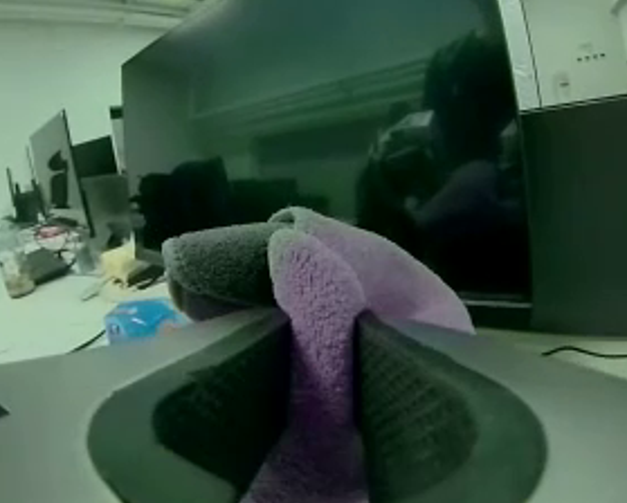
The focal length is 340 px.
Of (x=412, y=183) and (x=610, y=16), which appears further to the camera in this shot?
(x=610, y=16)

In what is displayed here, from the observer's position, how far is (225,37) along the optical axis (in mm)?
353

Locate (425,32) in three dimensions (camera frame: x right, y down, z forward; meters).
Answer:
(0.091, -0.169, 0.224)

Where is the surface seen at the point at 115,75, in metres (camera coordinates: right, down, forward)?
(-2.761, -2.226, 3.856)

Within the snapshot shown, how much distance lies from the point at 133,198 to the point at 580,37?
3309mm

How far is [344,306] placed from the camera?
0.11m

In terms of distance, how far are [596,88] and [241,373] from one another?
11.255ft

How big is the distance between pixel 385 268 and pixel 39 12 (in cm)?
480.4

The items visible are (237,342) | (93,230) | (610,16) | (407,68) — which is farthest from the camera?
(610,16)

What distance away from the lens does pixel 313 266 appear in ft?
0.34

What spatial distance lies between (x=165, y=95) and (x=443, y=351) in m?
0.52

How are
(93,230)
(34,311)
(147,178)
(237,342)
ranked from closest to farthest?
(237,342)
(147,178)
(34,311)
(93,230)

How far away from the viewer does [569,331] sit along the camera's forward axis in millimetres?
329

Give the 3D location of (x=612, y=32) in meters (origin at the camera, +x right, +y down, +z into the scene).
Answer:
(2.478, -1.591, 1.809)

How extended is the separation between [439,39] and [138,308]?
563 millimetres

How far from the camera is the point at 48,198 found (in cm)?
117.5

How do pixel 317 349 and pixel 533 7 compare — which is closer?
pixel 317 349

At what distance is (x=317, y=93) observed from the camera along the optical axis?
297 millimetres

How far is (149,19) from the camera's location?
3705mm

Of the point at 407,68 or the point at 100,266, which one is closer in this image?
the point at 407,68

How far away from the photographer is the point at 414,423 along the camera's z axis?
0.08 m

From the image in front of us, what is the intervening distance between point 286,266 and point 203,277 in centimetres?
3.4

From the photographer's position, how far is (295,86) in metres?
0.31
